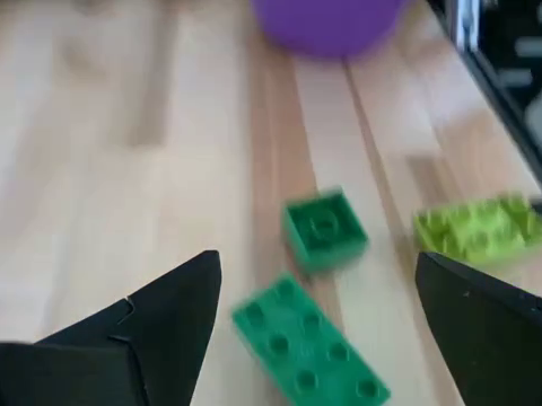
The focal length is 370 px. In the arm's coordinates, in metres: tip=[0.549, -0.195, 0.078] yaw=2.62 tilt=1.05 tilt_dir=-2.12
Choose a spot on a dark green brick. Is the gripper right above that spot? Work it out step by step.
Dark green brick: pixel (307, 345)
Spot straight below the gripper: (310, 331)
Gap right in the image ≈ -0.001 m
Gap up in the image ≈ -0.005 m
Image right, in the arm's axes = (cos(yaw), sin(yaw)) = (cos(2.62), sin(2.62)) = (-0.867, 0.498)
Image up, in the arm's axes = (-sin(yaw), cos(yaw)) = (-0.498, -0.867)
Move = gap right · image right + gap up · image up = -0.001 · (-0.867, 0.498) + (-0.005) · (-0.498, -0.867) = (0.003, 0.004) m
New position = tip + move = (0.549, -0.195) + (0.003, 0.004) = (0.552, -0.191) m
Length of the move = √(0.003² + 0.004²) = 0.005 m
Lined up (within 0.02 m)? 0.005 < 0.02, so yes
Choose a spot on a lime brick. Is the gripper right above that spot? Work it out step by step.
Lime brick: pixel (481, 226)
Spot straight below the gripper: (310, 331)
Gap right in the image ≈ 0.089 m
Gap up in the image ≈ 0.054 m
Image right, in the arm's axes = (cos(yaw), sin(yaw)) = (cos(2.62), sin(2.62)) = (-0.867, 0.498)
Image up, in the arm's axes = (-sin(yaw), cos(yaw)) = (-0.498, -0.867)
Move = gap right · image right + gap up · image up = 0.089 · (-0.867, 0.498) + 0.054 · (-0.498, -0.867) = (-0.104, -0.002) m
New position = tip + move = (0.549, -0.195) + (-0.104, -0.002) = (0.445, -0.197) m
Length of the move = √((-0.104)² + (-0.002)²) = 0.104 m
Lined up (within 0.02 m)? 0.104 ≥ 0.02, so no
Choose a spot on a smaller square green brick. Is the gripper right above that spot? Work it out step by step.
Smaller square green brick: pixel (323, 229)
Spot straight below the gripper: (310, 331)
Gap right in the image ≈ 0.009 m
Gap up in the image ≈ 0.051 m
Image right, in the arm's axes = (cos(yaw), sin(yaw)) = (cos(2.62), sin(2.62)) = (-0.867, 0.498)
Image up, in the arm's axes = (-sin(yaw), cos(yaw)) = (-0.498, -0.867)
Move = gap right · image right + gap up · image up = 0.009 · (-0.867, 0.498) + 0.051 · (-0.498, -0.867) = (-0.033, -0.040) m
New position = tip + move = (0.549, -0.195) + (-0.033, -0.040) = (0.516, -0.235) m
Length of the move = √((-0.033)² + (-0.040)²) = 0.052 m
Lined up (within 0.02 m)? 0.052 ≥ 0.02, so no
